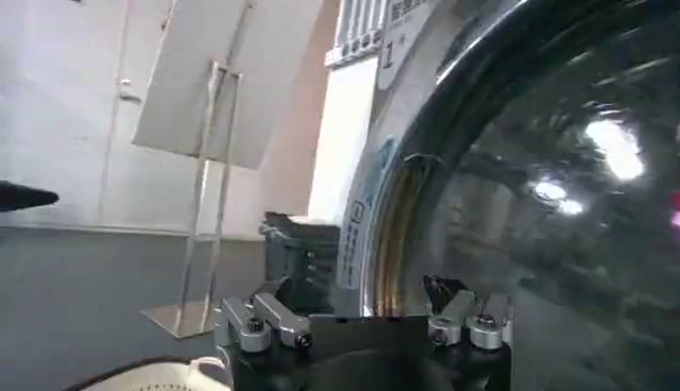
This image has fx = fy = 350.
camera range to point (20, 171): 2.6 m
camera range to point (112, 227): 3.0 m
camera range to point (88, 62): 2.8 m
